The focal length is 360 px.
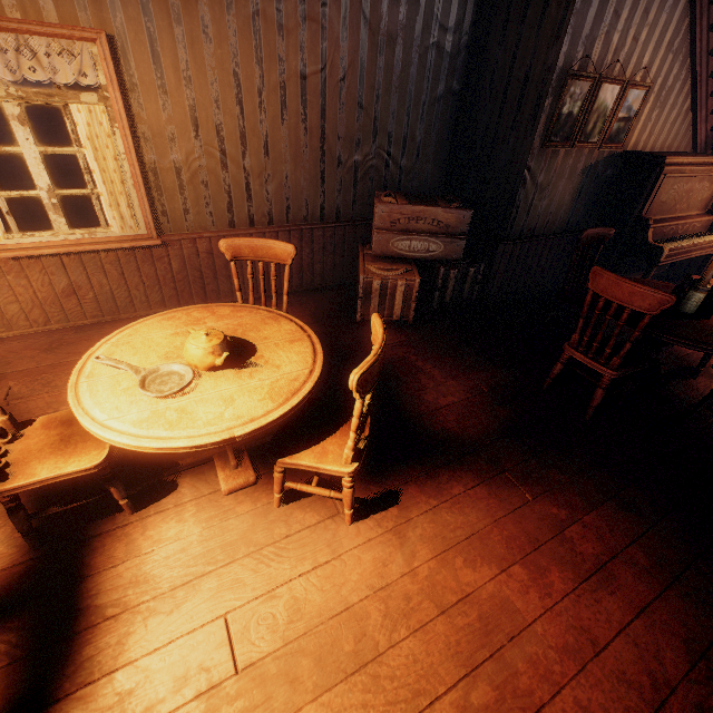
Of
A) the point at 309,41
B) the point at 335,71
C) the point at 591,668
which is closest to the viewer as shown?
the point at 591,668

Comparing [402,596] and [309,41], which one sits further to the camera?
[309,41]

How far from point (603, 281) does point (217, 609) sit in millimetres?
3283

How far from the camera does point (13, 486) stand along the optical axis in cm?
171

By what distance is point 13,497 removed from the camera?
1.78 meters

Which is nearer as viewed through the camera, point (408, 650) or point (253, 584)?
point (408, 650)

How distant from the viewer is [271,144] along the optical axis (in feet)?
12.4

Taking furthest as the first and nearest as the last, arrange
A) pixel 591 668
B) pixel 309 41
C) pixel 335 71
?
1. pixel 335 71
2. pixel 309 41
3. pixel 591 668

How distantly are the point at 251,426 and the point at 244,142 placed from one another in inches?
128

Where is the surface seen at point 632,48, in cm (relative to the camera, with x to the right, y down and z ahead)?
(292, -326, 377)

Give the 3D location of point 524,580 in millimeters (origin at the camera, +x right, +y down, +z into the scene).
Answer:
(943, 1263, 2006)

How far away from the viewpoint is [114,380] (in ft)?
6.38

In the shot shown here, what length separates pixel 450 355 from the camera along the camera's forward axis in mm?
3797

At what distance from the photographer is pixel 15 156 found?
23.0 feet

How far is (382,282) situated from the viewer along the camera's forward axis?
13.0 feet

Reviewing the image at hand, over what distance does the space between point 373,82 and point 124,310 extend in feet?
12.3

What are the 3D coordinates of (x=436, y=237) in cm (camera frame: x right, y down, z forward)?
(92, -137, 412)

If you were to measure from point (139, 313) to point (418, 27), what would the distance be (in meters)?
4.39

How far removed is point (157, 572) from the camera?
192cm

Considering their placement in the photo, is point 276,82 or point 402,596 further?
point 276,82

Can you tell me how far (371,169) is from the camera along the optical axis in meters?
4.47

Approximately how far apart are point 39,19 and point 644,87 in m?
5.87

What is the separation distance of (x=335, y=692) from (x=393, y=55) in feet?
17.5
